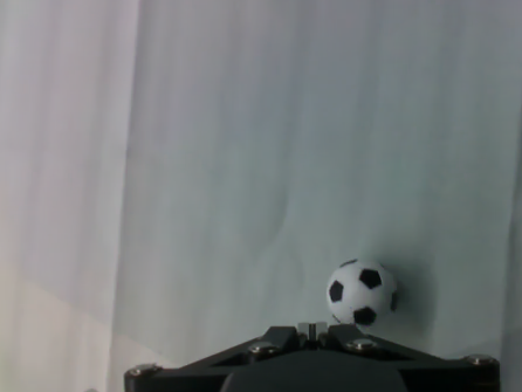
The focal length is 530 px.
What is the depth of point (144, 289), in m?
0.307
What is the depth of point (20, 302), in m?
0.325
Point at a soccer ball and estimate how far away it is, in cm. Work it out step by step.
Pixel: (361, 290)
Edges: (327, 293), (396, 293)
Span in pixels = 396 - 327 = 69 px
Actual span ~ 3.4 cm
Depth = focal length * actual span / span in pixels = 530 * 3.4 / 69 = 26.1 cm
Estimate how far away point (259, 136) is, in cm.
29.5
